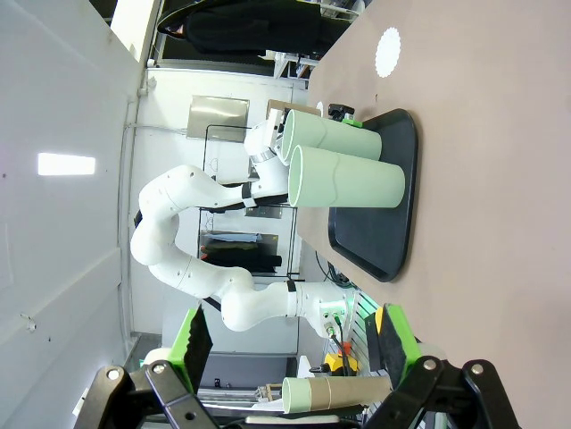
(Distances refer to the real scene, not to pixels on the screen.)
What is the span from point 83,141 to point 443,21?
10.544ft

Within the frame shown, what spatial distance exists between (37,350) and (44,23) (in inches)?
97.50

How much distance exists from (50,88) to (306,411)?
270.0 cm

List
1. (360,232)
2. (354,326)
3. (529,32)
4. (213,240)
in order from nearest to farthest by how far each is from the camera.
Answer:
(529,32) < (360,232) < (354,326) < (213,240)

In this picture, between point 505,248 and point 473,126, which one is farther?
point 473,126

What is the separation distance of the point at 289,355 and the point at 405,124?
483.3 cm

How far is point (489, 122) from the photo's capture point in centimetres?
27.9

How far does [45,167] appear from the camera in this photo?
2.018 meters

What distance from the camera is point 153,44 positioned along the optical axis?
3.976 m

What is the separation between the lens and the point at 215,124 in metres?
4.195

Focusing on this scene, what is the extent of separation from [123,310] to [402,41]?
4.493 m

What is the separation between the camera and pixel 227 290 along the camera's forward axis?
3.008ft

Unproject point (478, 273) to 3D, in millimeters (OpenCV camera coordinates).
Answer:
(192, 52, 290)

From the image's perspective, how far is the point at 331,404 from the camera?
637mm

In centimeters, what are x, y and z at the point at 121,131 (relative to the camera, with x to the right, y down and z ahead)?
(-212.2, -113.3, 359.4)

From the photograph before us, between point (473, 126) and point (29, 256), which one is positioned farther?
point (29, 256)

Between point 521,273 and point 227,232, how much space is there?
4.044 metres

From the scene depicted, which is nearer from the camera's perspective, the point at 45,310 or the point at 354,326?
the point at 354,326

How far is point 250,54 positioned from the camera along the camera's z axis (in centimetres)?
250.9

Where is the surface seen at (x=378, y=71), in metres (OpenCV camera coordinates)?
(0.165, -0.281, 0.546)

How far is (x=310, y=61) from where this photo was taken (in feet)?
9.623

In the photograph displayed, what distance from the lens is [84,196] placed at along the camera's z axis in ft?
9.158

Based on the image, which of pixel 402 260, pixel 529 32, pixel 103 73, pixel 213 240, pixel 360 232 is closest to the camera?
pixel 529 32
